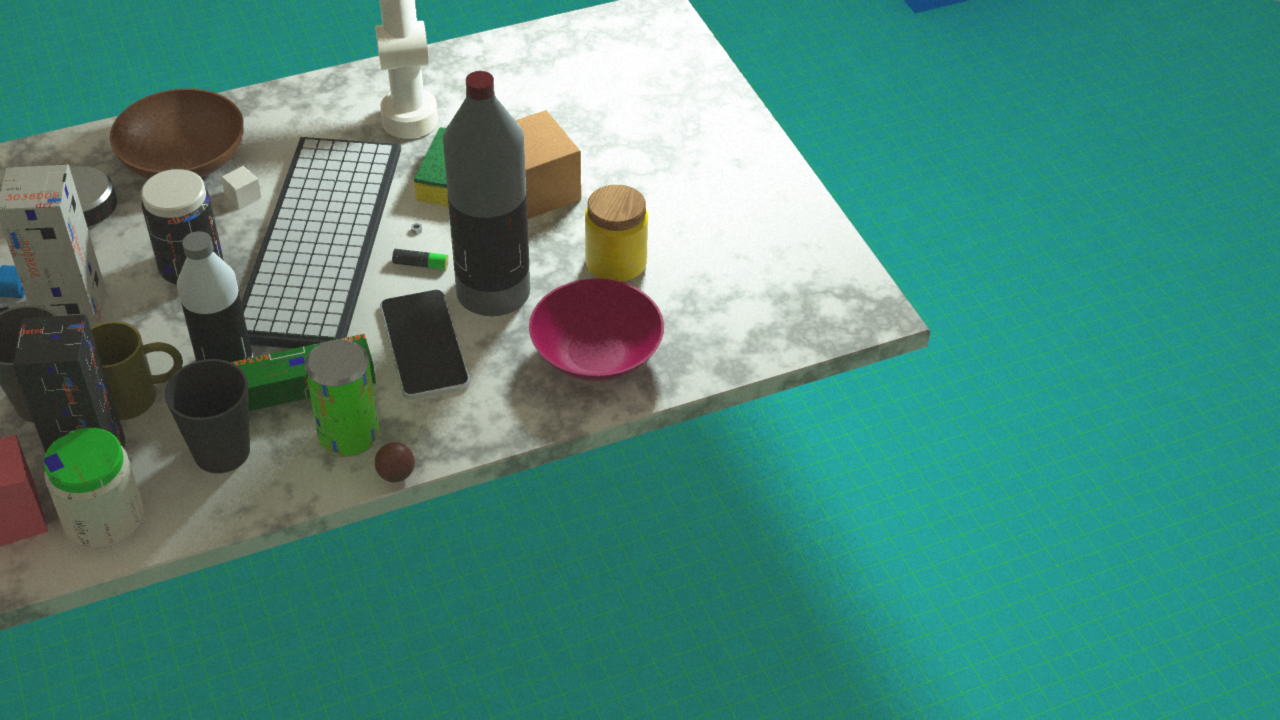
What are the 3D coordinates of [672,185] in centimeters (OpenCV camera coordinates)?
(4.1, -22.0, 215.4)

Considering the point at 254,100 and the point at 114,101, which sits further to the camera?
the point at 114,101

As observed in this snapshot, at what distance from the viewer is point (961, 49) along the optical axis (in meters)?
3.785

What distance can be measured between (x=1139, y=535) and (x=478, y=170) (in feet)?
5.045

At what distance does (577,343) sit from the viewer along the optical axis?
195.9cm

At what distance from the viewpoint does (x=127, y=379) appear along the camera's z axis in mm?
1834

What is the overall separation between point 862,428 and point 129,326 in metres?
1.515

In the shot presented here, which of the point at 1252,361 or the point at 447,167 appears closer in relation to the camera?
the point at 447,167

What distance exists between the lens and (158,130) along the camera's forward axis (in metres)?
2.195

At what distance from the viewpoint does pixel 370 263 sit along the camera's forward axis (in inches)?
80.66

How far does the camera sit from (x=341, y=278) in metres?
2.007

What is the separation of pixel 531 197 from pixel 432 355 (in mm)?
264

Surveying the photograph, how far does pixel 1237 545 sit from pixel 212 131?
1794 millimetres

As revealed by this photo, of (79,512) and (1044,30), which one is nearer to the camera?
(79,512)

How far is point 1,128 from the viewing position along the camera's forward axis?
11.627ft

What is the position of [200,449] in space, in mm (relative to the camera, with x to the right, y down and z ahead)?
(-461, 94, 1789)

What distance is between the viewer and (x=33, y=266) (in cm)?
188.2

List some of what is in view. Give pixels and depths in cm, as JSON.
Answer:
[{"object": "can", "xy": [342, 397], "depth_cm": 176.9}, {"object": "plug", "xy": [10, 282], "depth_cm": 198.2}]
